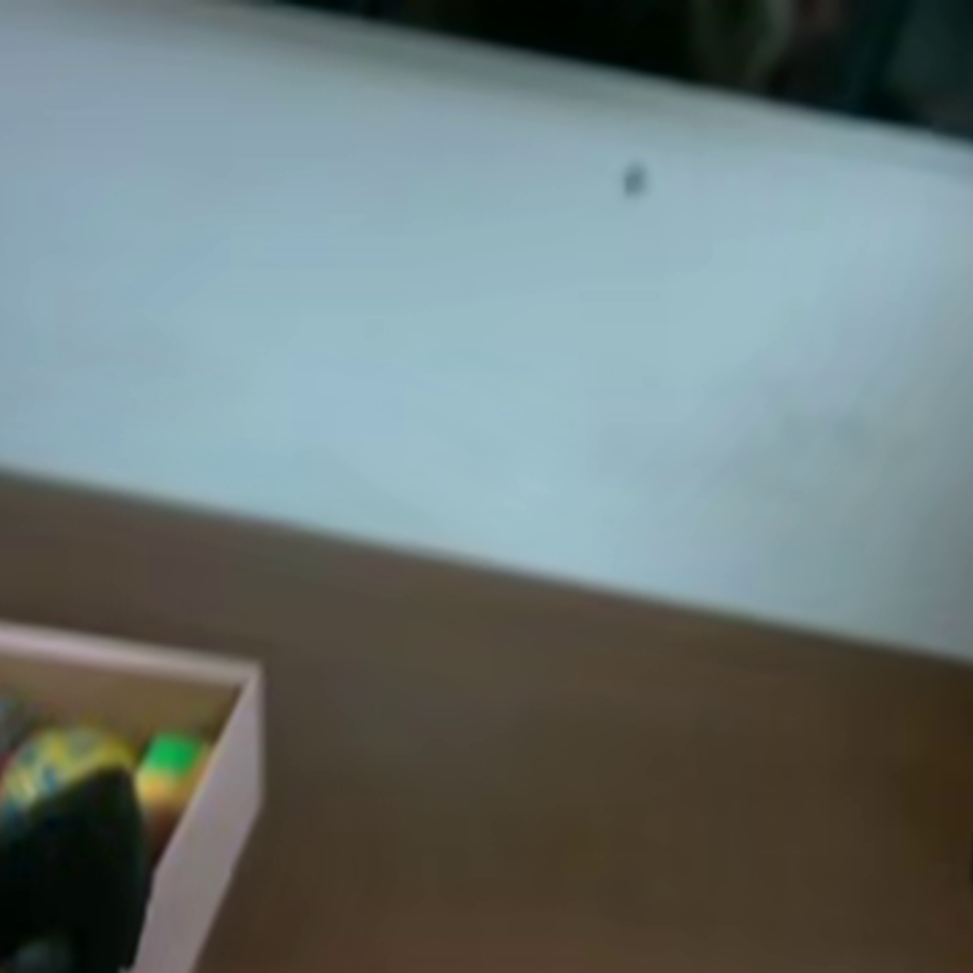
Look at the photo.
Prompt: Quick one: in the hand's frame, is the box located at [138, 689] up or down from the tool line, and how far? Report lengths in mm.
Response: 218 millimetres down.

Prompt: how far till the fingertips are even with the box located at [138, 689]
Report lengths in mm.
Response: Approx. 307 millimetres.

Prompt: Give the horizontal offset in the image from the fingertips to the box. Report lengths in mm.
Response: 231 millimetres to the left.

